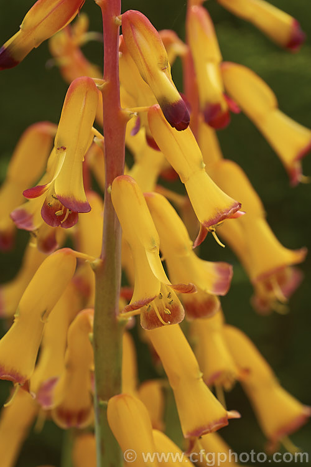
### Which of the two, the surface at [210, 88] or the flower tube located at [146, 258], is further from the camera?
surface at [210, 88]

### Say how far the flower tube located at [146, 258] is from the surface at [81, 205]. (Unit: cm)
1.9

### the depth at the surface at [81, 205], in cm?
19.1

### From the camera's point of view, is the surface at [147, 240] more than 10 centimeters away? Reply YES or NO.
YES

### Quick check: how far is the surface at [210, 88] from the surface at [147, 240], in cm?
6.7

